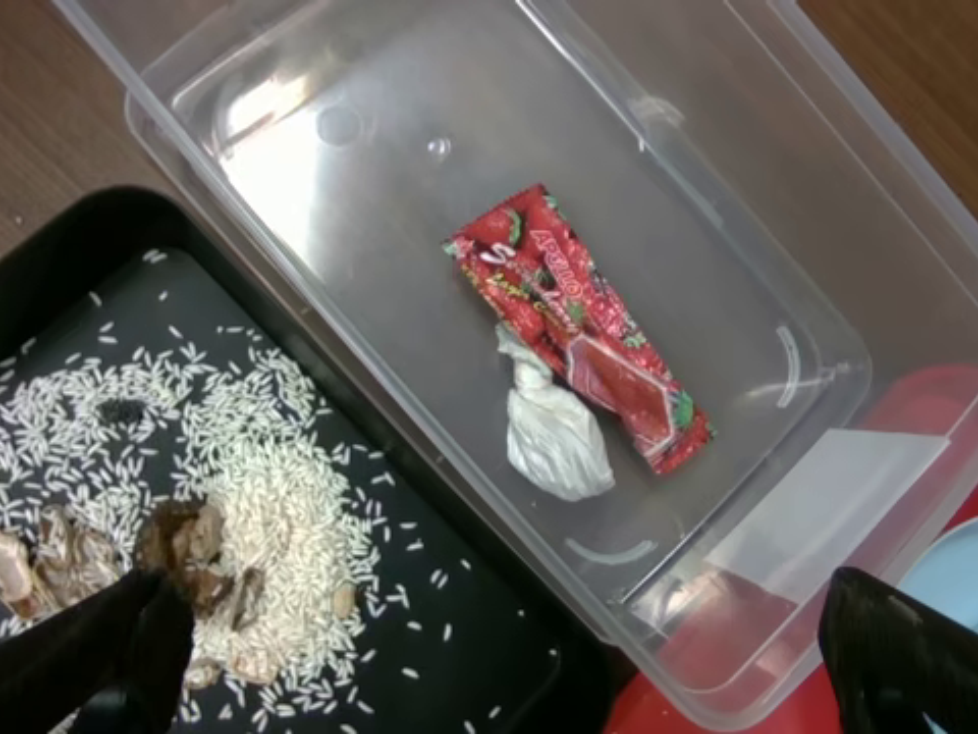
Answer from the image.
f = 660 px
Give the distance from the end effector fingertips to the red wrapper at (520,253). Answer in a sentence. I estimate 20.2 centimetres.
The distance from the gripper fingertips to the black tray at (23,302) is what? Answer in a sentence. It measures 24.2 centimetres.
